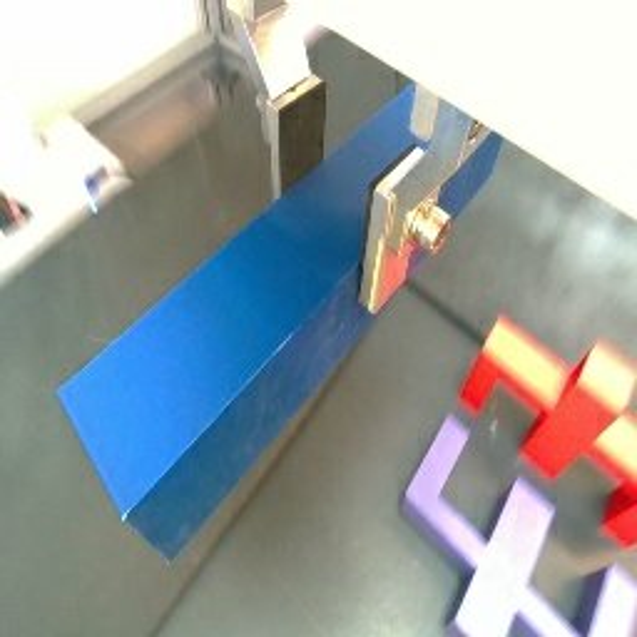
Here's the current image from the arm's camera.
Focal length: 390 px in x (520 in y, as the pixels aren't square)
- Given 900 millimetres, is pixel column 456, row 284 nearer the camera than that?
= yes
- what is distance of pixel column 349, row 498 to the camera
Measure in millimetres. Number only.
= 335
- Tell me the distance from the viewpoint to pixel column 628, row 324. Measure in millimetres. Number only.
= 344
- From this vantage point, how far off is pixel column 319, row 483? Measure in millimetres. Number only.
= 340
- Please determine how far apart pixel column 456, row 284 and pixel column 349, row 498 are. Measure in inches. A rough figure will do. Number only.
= 8
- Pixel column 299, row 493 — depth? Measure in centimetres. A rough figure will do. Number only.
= 34
